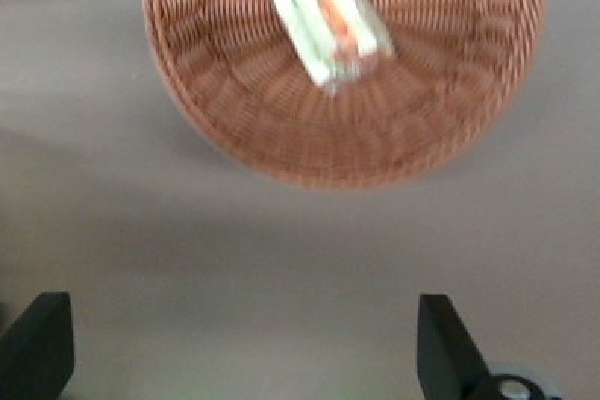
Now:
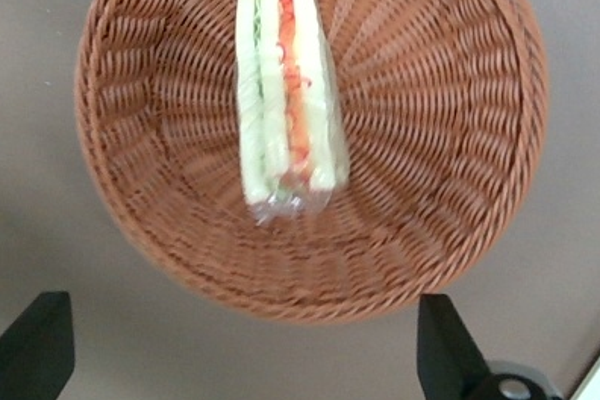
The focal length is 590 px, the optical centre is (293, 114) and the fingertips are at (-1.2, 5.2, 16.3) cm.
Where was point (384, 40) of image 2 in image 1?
out of view
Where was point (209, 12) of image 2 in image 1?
out of view
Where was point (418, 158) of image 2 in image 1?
[447, 11]
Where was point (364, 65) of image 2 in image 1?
out of view
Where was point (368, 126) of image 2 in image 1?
[395, 1]
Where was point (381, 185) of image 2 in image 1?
[425, 46]
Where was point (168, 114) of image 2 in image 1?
[234, 60]
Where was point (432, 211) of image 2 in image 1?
[477, 50]
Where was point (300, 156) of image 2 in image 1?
[342, 33]
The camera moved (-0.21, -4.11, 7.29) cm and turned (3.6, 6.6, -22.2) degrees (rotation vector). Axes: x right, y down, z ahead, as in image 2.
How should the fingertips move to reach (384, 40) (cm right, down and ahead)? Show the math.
Same point in image 1: out of view, so can't triangulate
Estimated depth ≈ 38.6 cm
Right of the camera = (x - centre x) * depth / focal length = (384 - 293) * 38.6 / 590 = 6.0 cm
Down from the camera = (y - centre y) * depth / focal length = (40 - 114) * 38.6 / 590 = -4.8 cm
From the fingertips = (right, down, depth) - fingertips = (6.0, -4.8, 38.6) - (-1.2, 5.2, 16.3) = (7.2, -10.0, 22.3) cm
Between the fingers? no
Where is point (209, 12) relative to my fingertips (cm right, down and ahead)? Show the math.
Same point in image 1: out of view, so can't triangulate
Estimated depth ≈ 39.3 cm
Right of the camera = (x - centre x) * depth / focal length = (209 - 293) * 39.3 / 590 = -5.6 cm
Down from the camera = (y - centre y) * depth / focal length = (12 - 114) * 39.3 / 590 = -6.8 cm
From the fingertips = (right, down, depth) - fingertips = (-5.6, -6.8, 39.3) - (-1.2, 5.2, 16.3) = (-4.4, -12.0, 23.0) cm
Between the fingers? no
